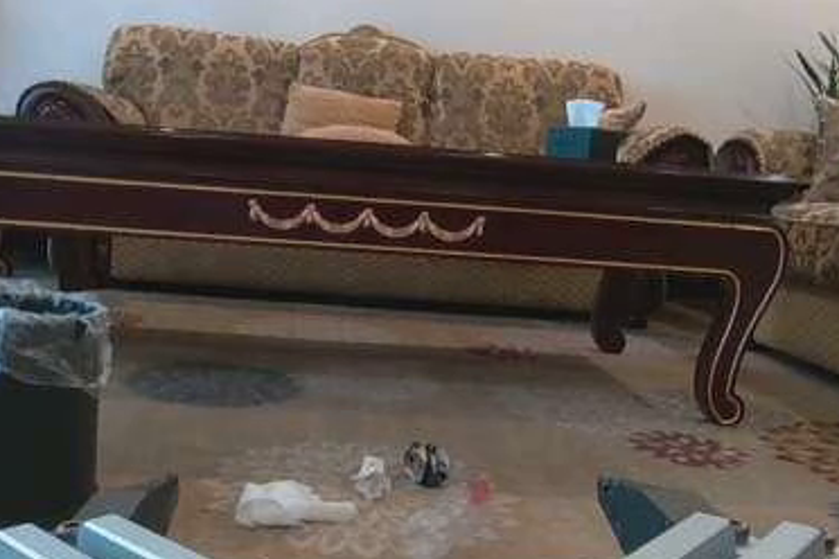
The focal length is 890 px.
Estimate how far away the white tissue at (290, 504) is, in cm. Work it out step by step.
Actual size ≈ 16.6 cm
Opposite edges: (235, 504), (357, 504)
Size in pixels = 357 - 235 = 122 px
Depth = focal length × actual size / size in pixels = 890 × 16.6 / 122 = 121.1 cm
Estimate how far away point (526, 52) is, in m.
3.784
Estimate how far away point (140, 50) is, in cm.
344.7
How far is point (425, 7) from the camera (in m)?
3.747
